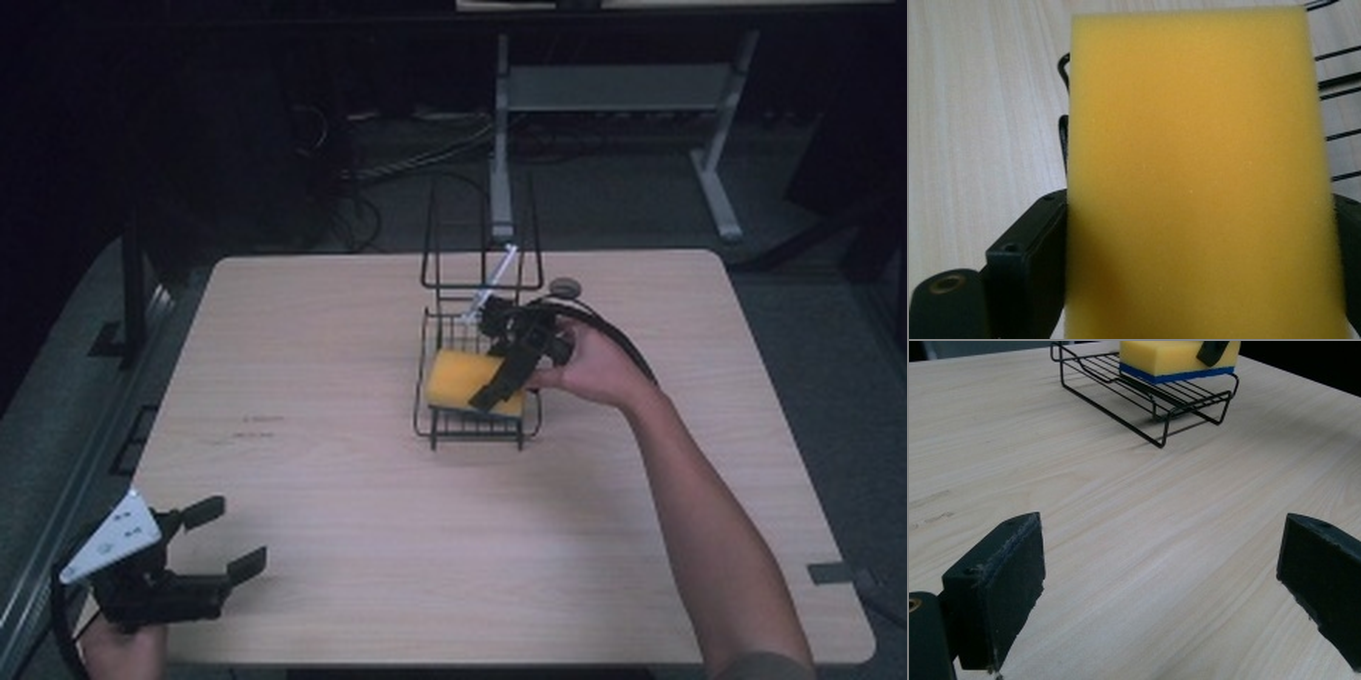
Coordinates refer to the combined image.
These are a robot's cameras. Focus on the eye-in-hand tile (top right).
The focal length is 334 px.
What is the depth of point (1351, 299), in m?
0.077
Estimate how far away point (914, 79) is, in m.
0.213
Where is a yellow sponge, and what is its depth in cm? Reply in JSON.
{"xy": [1197, 185], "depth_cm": 8.0}
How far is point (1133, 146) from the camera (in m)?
0.081
